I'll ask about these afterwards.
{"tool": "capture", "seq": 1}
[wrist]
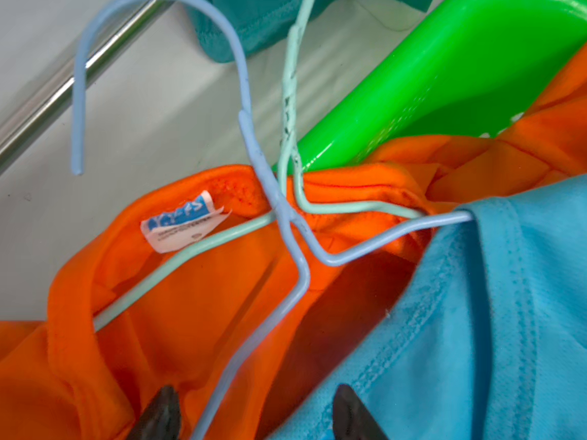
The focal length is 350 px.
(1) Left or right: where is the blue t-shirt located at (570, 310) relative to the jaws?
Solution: Right, that's it.
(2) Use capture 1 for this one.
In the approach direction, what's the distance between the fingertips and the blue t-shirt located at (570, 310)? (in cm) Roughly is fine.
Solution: The blue t-shirt located at (570, 310) is 3 centimetres ahead.
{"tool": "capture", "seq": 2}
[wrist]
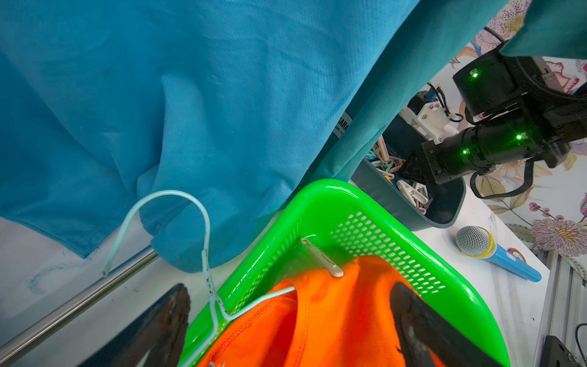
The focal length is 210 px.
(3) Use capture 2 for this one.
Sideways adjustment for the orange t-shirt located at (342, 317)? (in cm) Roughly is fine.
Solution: 6 centimetres right to line up with the orange t-shirt located at (342, 317).
